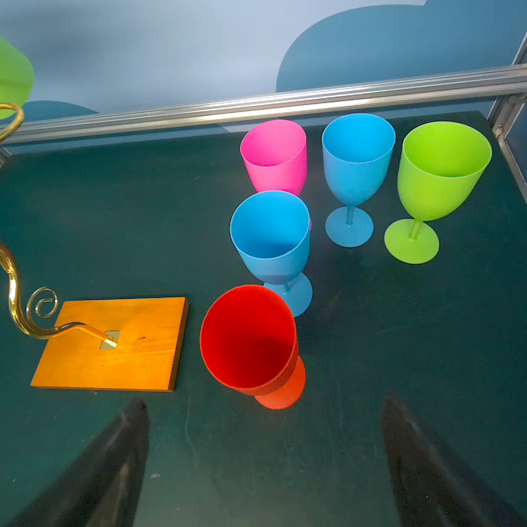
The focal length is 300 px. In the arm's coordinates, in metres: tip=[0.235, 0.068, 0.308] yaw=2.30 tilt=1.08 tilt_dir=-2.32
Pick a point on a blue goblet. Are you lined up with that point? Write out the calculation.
Blue goblet: at (359, 138)
Going straight down, the gripper lands at: (305, 446)
Error right in the picture ≈ 0.108 m
Error up in the picture ≈ 0.310 m
Picture right, in the arm's axes = (cos(yaw), sin(yaw)) = (cos(2.30), sin(2.30)) = (-0.666, 0.746)
Picture up, in the arm's axes = (-sin(yaw), cos(yaw)) = (-0.746, -0.666)
Move = error right × picture right + error up × picture up = 0.108 × (-0.666, 0.746) + 0.310 × (-0.746, -0.666) = (-0.303, -0.126) m
Goal = tip + move = (0.235, 0.068) + (-0.303, -0.126) = (-0.068, -0.058) m
Length of the move = √((-0.303)² + (-0.126)²) = 0.328 m
Lined up (within 0.02 m)? 0.328 ≥ 0.02, so no
